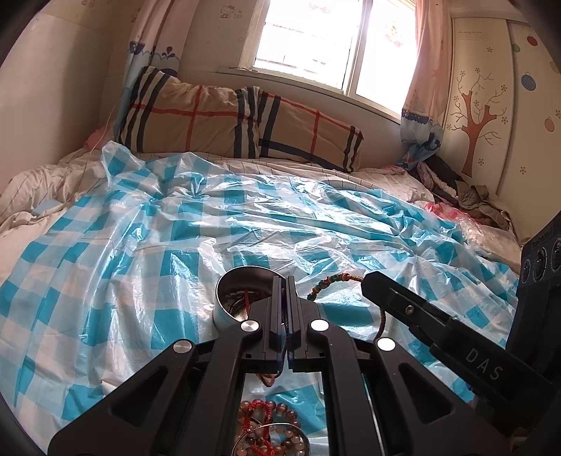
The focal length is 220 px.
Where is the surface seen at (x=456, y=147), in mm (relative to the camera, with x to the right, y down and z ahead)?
(1390, -632, 1171)

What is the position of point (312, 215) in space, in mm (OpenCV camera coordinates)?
(88, -33, 558)

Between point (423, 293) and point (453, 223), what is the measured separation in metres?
0.46

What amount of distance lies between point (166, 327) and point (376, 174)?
3.947 ft

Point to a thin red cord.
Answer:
(268,380)

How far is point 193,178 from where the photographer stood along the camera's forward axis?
0.61 metres

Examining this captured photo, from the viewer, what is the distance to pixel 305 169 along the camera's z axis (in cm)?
86.1

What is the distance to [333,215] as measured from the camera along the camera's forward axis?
1.890ft

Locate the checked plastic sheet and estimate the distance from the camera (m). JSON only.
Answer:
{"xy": [140, 246], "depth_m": 0.313}

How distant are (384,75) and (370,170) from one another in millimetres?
743

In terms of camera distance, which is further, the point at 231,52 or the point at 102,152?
the point at 231,52

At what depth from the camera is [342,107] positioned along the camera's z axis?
1.06 metres

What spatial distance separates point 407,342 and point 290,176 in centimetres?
68.6

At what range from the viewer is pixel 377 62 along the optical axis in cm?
102.6

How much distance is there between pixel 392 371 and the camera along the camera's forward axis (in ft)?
0.17

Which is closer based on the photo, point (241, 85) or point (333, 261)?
point (333, 261)

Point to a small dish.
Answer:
(270,440)

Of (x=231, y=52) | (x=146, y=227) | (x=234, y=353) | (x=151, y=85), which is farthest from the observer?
(x=231, y=52)

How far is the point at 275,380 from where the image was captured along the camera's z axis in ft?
0.60

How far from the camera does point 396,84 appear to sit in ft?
3.62
